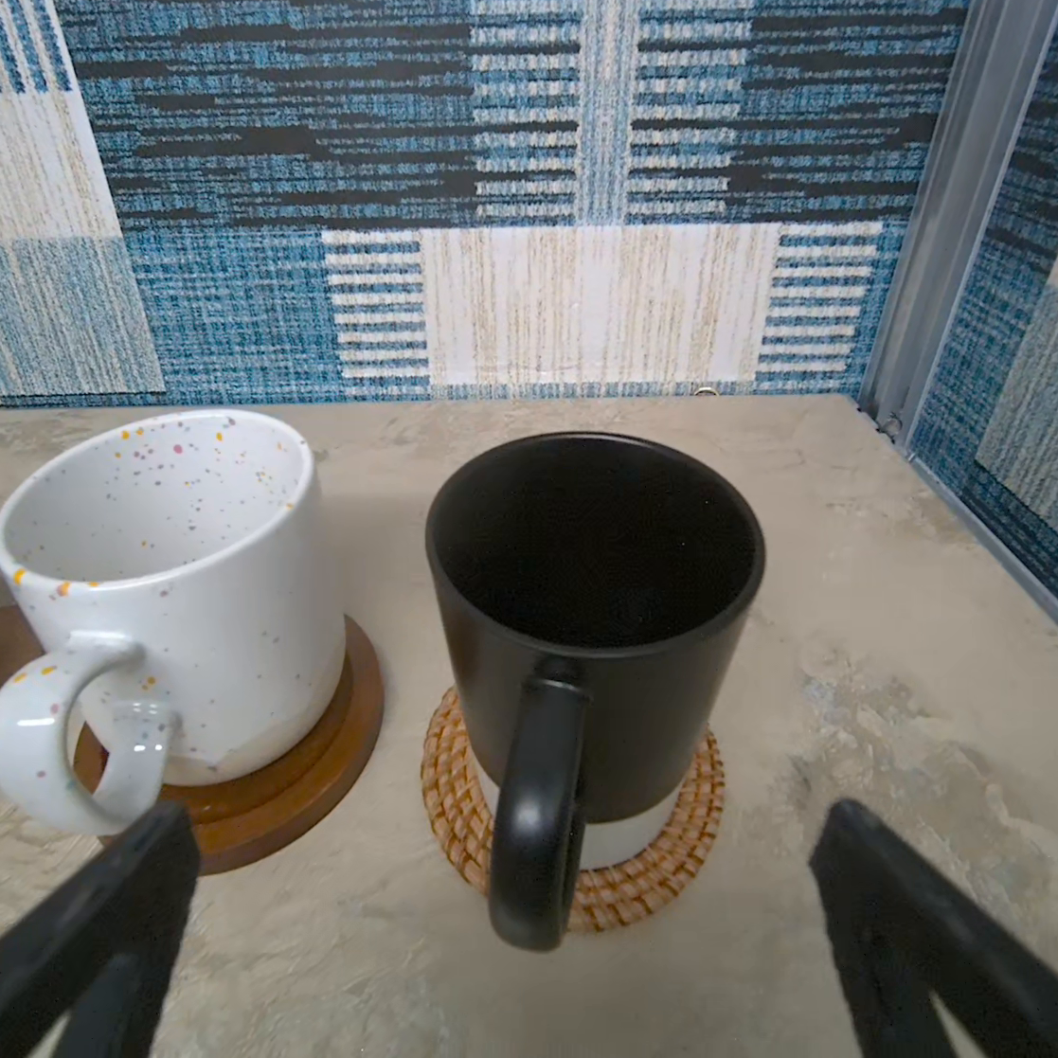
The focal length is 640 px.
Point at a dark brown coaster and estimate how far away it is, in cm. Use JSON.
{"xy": [248, 815], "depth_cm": 21.0}
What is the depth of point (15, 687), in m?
0.144
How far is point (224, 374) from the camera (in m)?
0.503
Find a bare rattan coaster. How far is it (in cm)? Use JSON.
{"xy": [621, 894], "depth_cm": 19.5}
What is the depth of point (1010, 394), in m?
0.394
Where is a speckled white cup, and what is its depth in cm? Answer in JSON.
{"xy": [160, 543], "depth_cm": 24.1}
